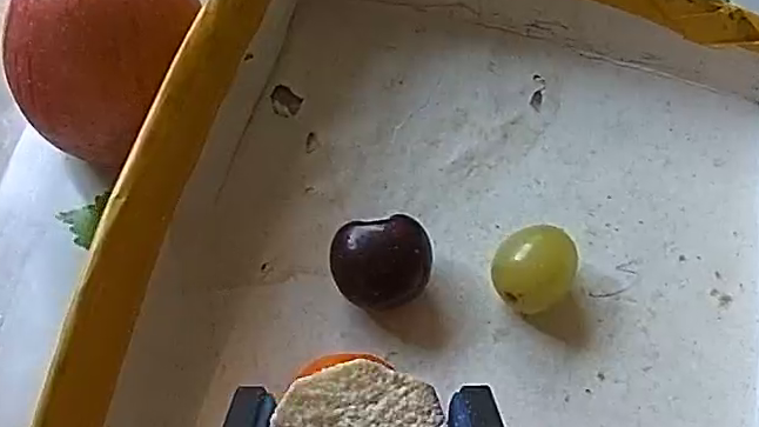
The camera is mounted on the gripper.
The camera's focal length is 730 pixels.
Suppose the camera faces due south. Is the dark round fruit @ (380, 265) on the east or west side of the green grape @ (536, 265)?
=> east
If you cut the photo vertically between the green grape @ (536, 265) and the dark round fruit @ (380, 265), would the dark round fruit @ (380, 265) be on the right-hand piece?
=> no
